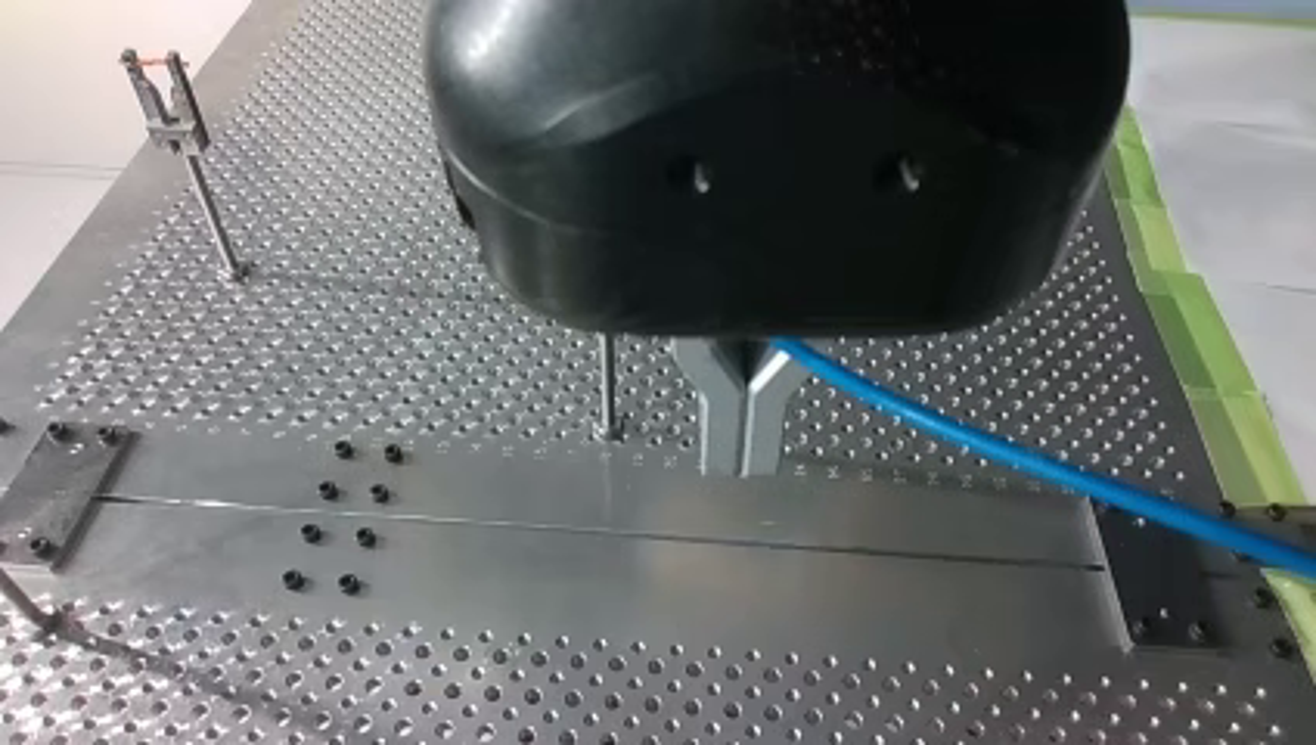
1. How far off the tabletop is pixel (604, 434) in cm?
0.0
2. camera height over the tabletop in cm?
45.0
